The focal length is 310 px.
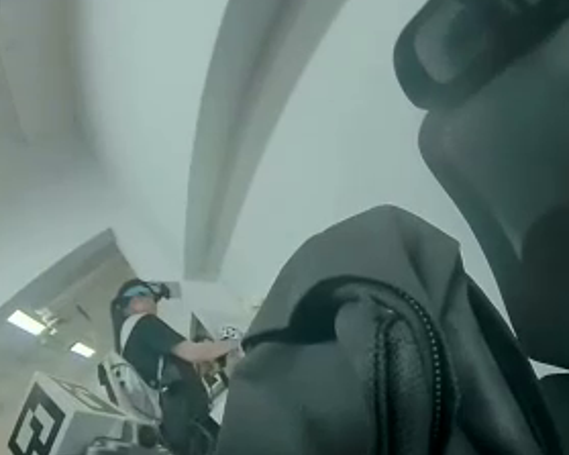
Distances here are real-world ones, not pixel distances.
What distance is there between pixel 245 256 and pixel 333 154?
876mm

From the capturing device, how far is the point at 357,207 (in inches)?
34.63

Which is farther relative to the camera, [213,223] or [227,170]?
[213,223]

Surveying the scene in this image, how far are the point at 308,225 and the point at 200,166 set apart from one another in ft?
1.61

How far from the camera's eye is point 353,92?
74.4 cm

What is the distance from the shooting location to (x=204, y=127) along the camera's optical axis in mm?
1082

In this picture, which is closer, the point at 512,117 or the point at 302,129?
the point at 512,117

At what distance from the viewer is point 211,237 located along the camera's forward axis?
185.8cm

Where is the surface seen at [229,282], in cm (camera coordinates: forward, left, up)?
(200.9, 35.1, -33.3)

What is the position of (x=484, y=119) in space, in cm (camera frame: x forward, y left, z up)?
(46.0, -31.6, 20.5)

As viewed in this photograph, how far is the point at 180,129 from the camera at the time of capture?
44.44 inches

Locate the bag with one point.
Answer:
[327,317]

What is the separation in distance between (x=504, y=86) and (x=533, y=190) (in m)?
0.18

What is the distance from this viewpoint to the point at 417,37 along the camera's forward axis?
0.50 m

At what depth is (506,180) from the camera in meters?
0.44

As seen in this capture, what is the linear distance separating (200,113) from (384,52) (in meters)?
0.58

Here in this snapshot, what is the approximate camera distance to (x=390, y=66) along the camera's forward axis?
64.0cm

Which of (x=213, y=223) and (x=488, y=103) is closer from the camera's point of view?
(x=488, y=103)
